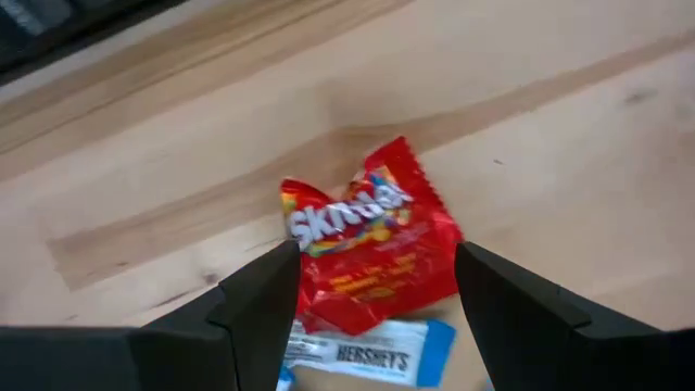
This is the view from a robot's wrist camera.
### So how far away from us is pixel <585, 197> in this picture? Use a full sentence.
The distance between the camera and pixel <585, 197> comes out to 14.7 cm.

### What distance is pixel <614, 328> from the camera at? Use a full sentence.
Relative to the camera, pixel <614, 328> sits at a depth of 5.9 cm.

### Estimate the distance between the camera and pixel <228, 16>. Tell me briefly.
The picture puts pixel <228, 16> at a depth of 14.2 cm.

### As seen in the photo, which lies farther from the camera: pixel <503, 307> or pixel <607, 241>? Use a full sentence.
Of pixel <503, 307> and pixel <607, 241>, the camera is farther from pixel <607, 241>.

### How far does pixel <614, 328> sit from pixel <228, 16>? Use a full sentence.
Measured point to point, pixel <228, 16> and pixel <614, 328> are 15.8 cm apart.

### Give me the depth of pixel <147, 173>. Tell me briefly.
Pixel <147, 173> is at a depth of 15.1 cm.

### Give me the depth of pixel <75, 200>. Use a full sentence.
From the viewpoint of this photo, pixel <75, 200> is 15.4 cm away.

